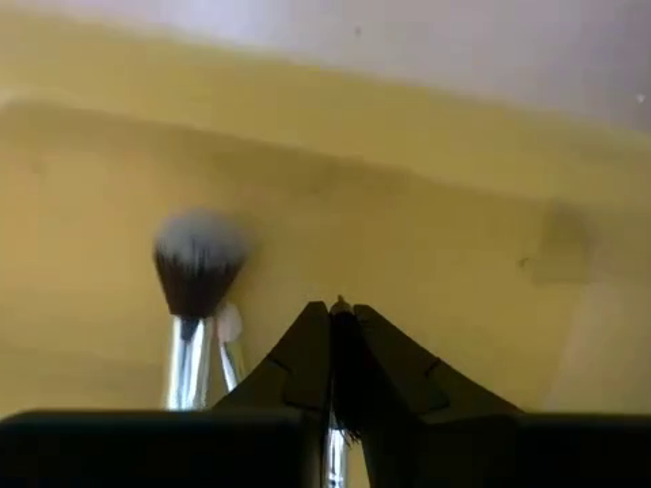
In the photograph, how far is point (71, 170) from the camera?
0.111 metres

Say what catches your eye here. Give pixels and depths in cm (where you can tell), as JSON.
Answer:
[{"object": "thin brush", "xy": [332, 437]}, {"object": "tray floor", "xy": [434, 258], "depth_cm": 12.0}]

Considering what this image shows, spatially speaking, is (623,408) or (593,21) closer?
(593,21)

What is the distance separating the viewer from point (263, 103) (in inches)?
4.34

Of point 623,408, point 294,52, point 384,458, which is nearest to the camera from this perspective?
point 384,458

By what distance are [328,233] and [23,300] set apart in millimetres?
88

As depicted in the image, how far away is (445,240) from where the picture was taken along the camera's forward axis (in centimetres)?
11.9

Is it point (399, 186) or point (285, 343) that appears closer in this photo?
point (285, 343)

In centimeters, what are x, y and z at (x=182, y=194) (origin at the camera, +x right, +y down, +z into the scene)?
(-3.8, -1.3, 11.4)

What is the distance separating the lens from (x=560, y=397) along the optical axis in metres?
0.129

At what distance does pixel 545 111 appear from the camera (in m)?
0.113

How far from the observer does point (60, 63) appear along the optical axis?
0.106 meters

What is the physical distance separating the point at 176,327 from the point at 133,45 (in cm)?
7.3

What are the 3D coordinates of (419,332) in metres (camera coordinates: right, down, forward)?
(0.026, 0.025, 0.124)

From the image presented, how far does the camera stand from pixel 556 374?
12.8 centimetres

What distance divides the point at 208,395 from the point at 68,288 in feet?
0.162

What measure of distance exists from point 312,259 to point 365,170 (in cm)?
2.7

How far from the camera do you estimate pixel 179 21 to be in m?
0.106
